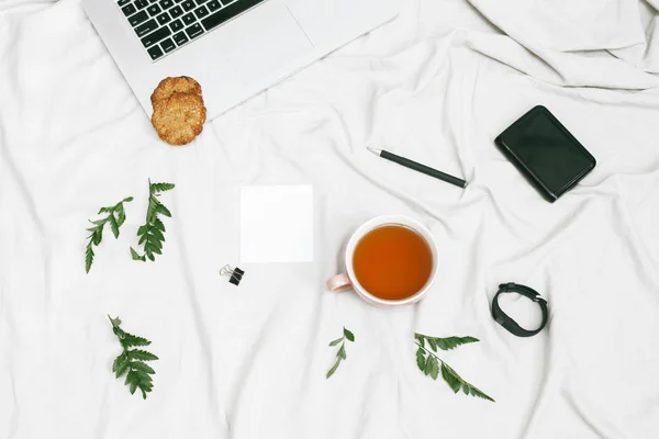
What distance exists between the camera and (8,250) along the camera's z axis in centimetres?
75

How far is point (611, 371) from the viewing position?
71 centimetres

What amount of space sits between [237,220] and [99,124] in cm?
23

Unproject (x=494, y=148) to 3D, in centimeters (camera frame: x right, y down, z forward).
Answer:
(22, -9, 77)

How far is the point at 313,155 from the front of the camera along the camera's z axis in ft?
2.53

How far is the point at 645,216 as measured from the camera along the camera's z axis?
75cm

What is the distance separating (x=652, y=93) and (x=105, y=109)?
0.74m

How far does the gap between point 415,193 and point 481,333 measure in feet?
0.63

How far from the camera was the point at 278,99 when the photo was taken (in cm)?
78

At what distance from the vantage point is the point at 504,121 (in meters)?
0.78

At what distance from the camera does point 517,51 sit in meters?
0.79

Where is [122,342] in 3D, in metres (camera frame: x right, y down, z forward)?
(-0.25, 0.15, 0.70)

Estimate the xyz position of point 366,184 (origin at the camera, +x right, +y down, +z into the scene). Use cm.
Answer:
(5, -5, 76)

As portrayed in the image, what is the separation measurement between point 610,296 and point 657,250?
0.29ft

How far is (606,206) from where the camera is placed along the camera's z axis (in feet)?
2.45

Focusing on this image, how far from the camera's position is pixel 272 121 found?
78 cm

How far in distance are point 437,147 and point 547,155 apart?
0.14 metres

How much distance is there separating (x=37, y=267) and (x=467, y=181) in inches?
22.1
